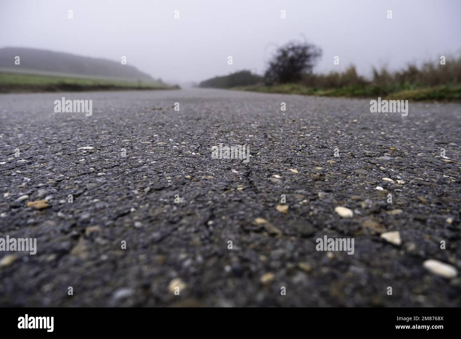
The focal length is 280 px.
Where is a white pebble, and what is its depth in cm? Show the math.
Pixel: (440, 268)
Endpoints: (422, 263), (457, 274)
Size in the image = sqrt((457 - 422)^2 + (274 - 263)^2) = 37 px
Physical size ≈ 1.4 cm
Depth = focal length * physical size / size in the image = 280 * 1.4 / 37 = 10.6 cm
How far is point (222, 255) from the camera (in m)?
0.11
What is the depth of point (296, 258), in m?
0.11
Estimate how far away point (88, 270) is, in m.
0.11
